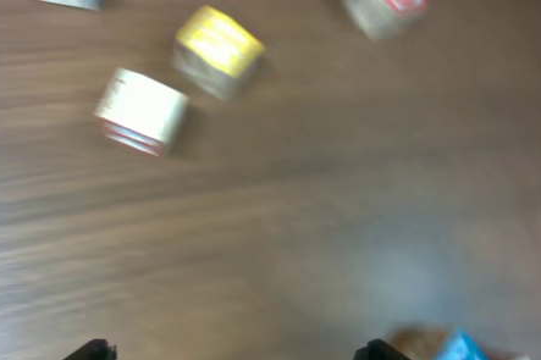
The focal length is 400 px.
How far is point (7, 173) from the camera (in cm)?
21.4
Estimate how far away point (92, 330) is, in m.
0.211
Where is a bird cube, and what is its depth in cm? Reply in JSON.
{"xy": [219, 49], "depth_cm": 22.1}
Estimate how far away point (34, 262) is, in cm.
20.9
